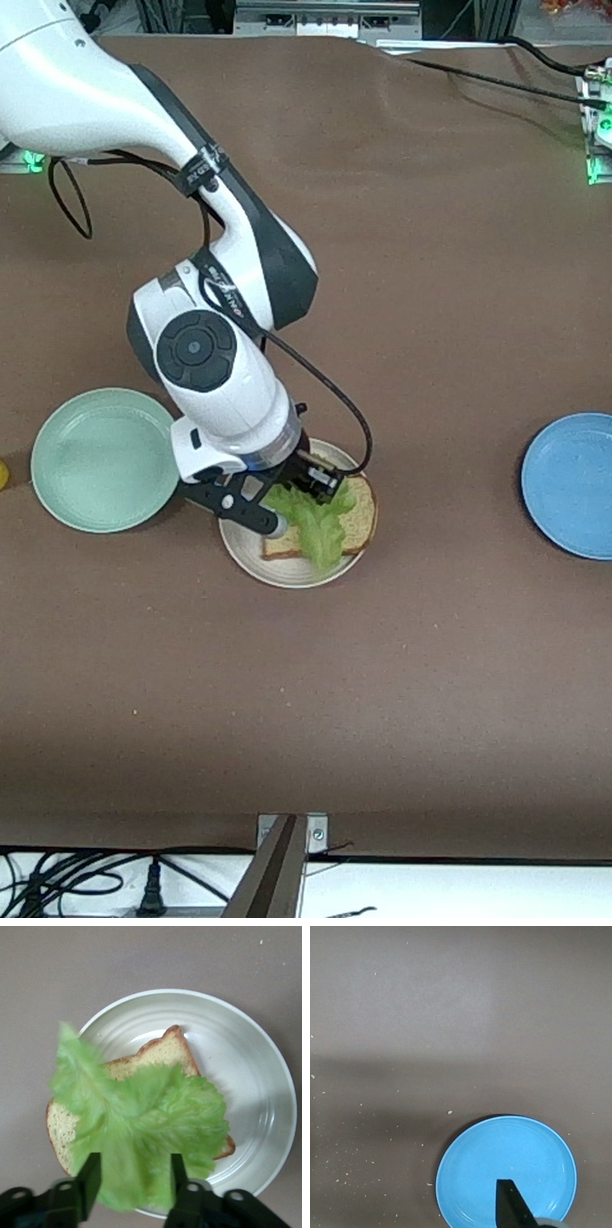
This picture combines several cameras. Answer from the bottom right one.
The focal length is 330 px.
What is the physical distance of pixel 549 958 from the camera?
45.5 cm

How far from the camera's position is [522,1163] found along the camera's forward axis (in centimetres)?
49.0

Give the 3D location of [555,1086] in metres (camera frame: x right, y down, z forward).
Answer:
(0.132, 0.013, 0.485)

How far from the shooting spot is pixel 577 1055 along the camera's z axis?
48.3 cm

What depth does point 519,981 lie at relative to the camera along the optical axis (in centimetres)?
45.3

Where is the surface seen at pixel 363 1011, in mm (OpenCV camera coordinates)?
(-131, -89, 426)

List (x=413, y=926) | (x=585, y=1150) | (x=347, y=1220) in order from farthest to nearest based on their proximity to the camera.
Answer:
(x=585, y=1150)
(x=347, y=1220)
(x=413, y=926)

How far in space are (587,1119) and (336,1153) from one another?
36.4 cm

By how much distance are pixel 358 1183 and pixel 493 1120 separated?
0.21 m

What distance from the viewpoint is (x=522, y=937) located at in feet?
1.46

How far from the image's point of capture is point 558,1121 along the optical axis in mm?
495

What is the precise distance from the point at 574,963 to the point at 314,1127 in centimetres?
42.6

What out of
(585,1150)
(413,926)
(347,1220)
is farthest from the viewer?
(585,1150)

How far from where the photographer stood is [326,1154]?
45.0 centimetres

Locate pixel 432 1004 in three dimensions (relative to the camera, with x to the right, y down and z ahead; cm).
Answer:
(-3.9, -9.9, 43.9)

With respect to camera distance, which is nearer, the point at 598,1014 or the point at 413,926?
the point at 413,926

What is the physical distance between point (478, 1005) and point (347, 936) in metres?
0.20

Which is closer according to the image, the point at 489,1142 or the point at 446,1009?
the point at 446,1009

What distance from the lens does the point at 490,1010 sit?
0.45 m

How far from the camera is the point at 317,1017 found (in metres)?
0.42

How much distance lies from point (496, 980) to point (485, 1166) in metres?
0.26

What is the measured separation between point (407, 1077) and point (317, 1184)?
203 millimetres
